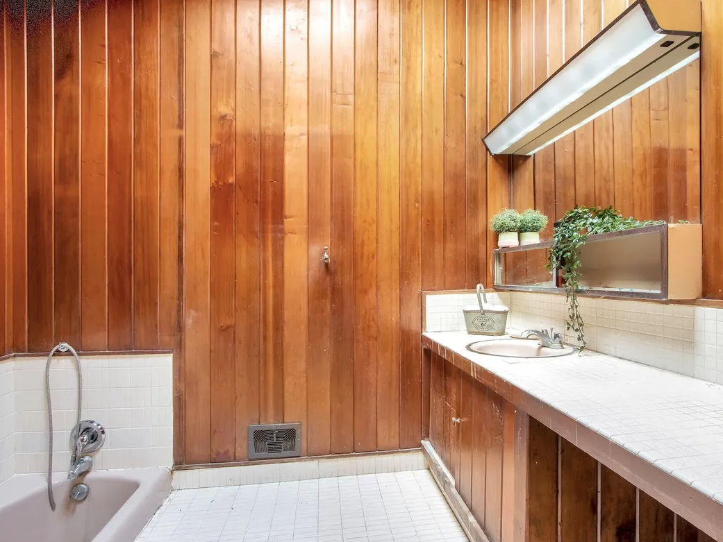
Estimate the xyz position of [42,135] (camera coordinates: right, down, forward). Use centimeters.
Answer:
(-158, -67, 191)

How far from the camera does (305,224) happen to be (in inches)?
81.3

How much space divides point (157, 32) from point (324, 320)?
1.74 m

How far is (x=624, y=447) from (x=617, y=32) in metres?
1.29

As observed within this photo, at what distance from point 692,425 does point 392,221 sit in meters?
1.58

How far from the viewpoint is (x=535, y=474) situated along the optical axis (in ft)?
3.56

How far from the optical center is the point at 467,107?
7.19 ft

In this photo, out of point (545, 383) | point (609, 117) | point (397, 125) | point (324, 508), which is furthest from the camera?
point (397, 125)

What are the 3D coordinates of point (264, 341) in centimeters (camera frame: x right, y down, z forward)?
(-52, 38, 204)

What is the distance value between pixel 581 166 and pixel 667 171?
47cm

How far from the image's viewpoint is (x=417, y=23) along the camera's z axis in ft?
7.02

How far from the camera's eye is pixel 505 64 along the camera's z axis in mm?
2206

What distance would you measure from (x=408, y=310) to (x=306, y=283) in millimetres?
601

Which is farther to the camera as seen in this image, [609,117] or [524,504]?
[609,117]

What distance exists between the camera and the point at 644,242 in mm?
1295

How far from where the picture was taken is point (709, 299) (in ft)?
3.57

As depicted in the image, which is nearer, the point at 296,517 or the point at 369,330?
the point at 296,517

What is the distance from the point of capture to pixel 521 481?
1108 mm

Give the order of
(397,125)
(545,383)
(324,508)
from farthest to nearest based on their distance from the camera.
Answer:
(397,125)
(324,508)
(545,383)

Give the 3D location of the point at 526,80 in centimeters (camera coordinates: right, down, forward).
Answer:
(91, -105, 203)

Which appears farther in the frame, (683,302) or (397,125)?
(397,125)

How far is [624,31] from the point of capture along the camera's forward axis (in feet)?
3.95

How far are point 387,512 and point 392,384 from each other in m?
0.62
